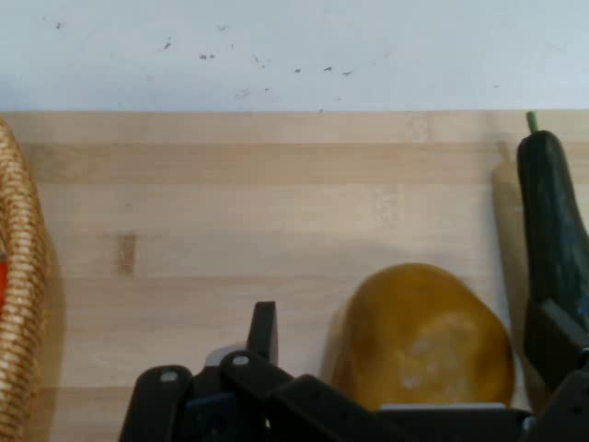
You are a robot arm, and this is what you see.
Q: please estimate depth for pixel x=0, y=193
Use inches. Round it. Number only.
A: 7
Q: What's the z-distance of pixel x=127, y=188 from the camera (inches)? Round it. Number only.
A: 11
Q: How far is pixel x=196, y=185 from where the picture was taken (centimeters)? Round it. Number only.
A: 27
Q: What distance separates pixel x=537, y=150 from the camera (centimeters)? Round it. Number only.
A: 25
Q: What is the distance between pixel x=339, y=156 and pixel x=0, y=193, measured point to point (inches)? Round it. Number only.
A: 6
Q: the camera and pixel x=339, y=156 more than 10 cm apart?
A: yes
